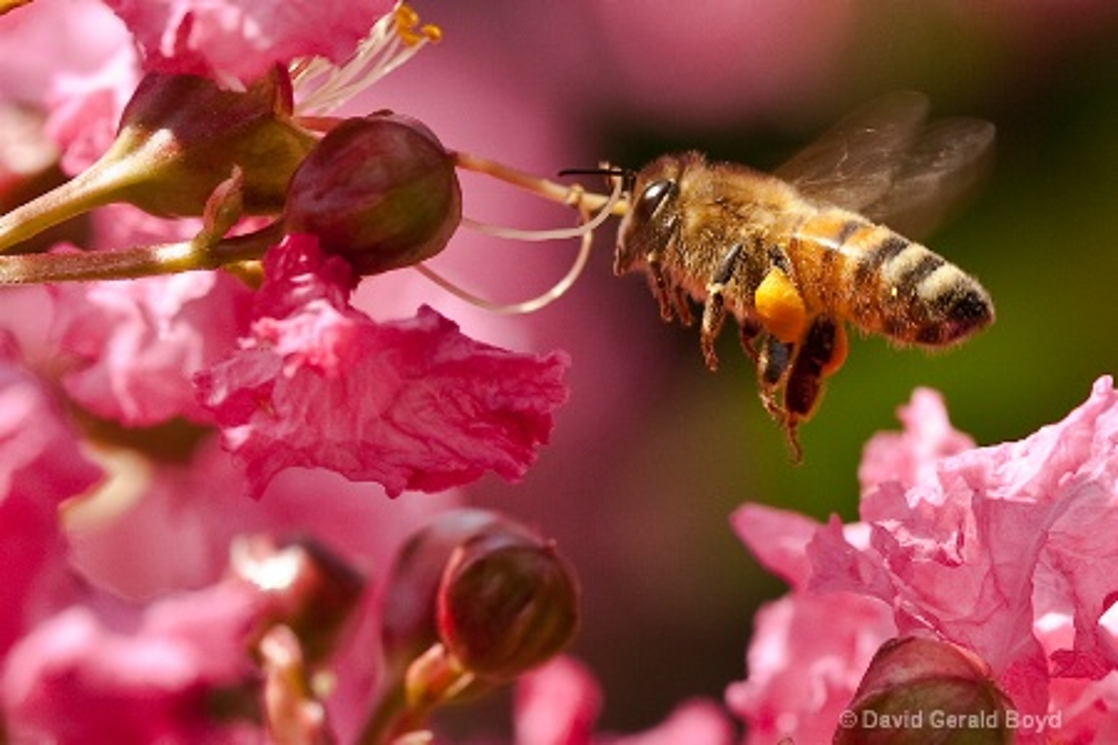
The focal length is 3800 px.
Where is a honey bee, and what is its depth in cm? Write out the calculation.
Location: (813, 247)
Edge pixels: (614, 271), (972, 182)
Size in pixels = √((972 − 614)² + (271 − 182)²) = 369 px
Actual size ≈ 1.3 cm
Depth = focal length × actual size / size in pixels = 3800 × 1.3 / 369 = 13.4 cm
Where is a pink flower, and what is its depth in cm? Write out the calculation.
Location: (373, 388)
Edge pixels: (199, 373), (550, 428)
Size in pixels = √((550 − 199)² + (428 − 373)²) = 355 px
Actual size ≈ 1.1 cm
Depth = focal length × actual size / size in pixels = 3800 × 1.1 / 355 = 11.8 cm
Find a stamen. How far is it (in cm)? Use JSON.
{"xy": [535, 237], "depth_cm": 13.4}
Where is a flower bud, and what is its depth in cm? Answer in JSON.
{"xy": [204, 145], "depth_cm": 12.0}
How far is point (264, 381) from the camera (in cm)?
11.6
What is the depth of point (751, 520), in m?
0.139
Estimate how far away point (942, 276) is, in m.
0.133
